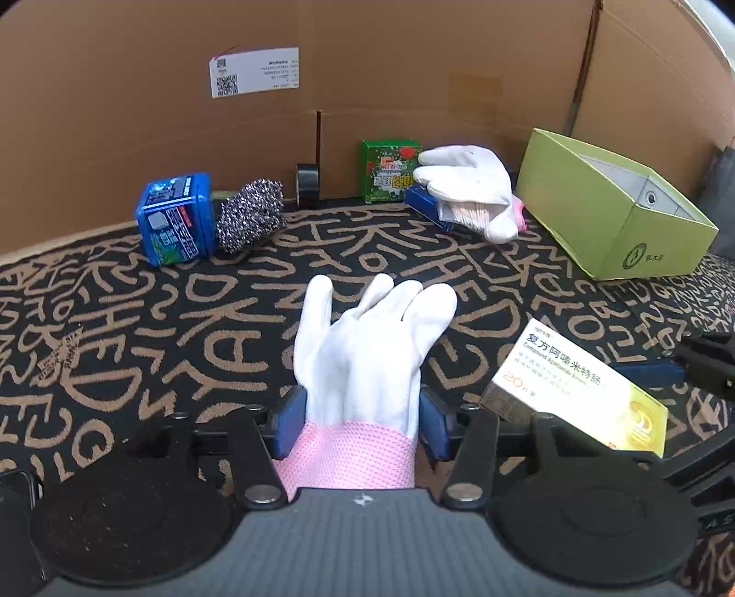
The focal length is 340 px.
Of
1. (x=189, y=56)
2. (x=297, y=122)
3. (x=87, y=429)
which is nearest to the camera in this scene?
(x=87, y=429)

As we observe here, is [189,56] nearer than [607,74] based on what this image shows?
Yes

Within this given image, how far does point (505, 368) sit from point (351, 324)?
0.082 meters

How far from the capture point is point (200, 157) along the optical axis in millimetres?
271

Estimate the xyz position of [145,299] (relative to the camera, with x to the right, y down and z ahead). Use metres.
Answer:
(-0.152, -0.007, 0.203)

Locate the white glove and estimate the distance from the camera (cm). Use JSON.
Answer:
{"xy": [363, 349], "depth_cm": 15.2}

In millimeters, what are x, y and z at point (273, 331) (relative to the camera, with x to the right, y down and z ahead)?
(-53, 13, 195)

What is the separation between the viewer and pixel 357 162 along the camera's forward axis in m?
0.326

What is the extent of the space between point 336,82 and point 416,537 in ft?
1.073

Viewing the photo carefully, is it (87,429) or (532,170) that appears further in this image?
(532,170)

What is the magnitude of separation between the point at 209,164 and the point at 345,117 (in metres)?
0.137

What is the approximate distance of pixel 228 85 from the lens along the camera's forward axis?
0.234 metres

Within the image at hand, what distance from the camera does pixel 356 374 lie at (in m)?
0.142

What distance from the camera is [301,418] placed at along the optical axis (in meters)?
0.133

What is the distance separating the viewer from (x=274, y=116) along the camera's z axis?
0.881 ft

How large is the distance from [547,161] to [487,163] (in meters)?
0.069

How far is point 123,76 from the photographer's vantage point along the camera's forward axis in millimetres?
188

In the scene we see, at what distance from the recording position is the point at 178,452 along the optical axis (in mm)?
68
